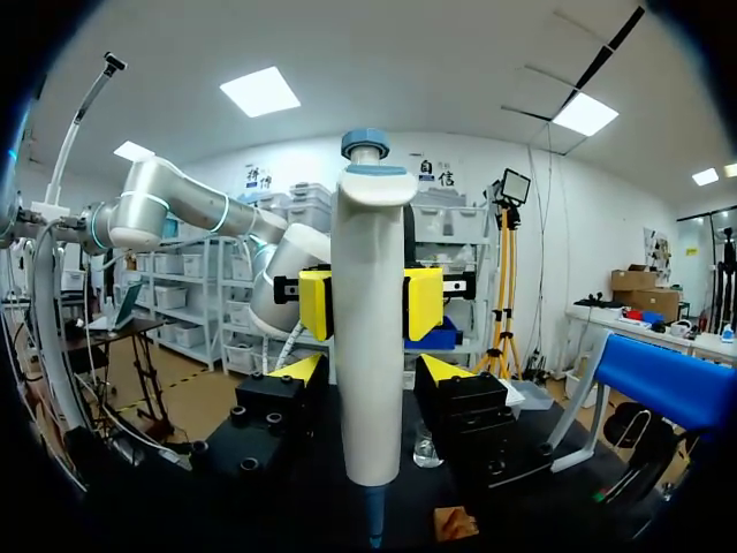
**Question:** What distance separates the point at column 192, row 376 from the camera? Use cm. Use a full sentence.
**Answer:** The camera sees the point at column 192, row 376 at a depth of 171.7 cm.

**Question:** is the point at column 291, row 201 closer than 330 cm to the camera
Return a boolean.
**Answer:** True

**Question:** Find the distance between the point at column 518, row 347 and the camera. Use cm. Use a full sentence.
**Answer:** Along the camera's viewing axis, the point at column 518, row 347 is 213.9 cm out.

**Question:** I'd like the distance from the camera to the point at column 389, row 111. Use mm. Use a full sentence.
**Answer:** The point at column 389, row 111 sits 1994 mm from the camera.

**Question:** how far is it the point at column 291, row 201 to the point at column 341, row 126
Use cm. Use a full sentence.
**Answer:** The straight-line distance between the point at column 291, row 201 and the point at column 341, row 126 is 108.0 cm.

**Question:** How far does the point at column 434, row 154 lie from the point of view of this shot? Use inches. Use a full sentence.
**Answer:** In this image, the depth of the point at column 434, row 154 is roughly 90.2 in.

